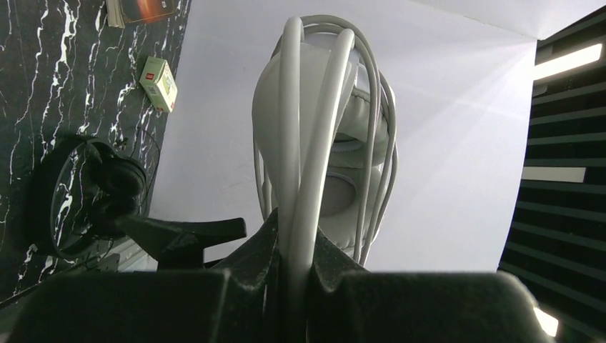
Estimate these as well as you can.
1. Using depth, how far is point (156, 216) from point (508, 85)? (Unit: metres) Roughly is fine.
1.01
2. Of the two, point (135, 259) and point (562, 69), which is closest to the camera?
point (135, 259)
3. which one is more distant point (462, 79) or point (585, 182)
point (585, 182)
4. Could you check which is nearer to the camera, point (104, 156) or point (508, 85)?
point (104, 156)
5. depth of point (156, 216)
(Unit: metres) Roughly is fine.
0.77
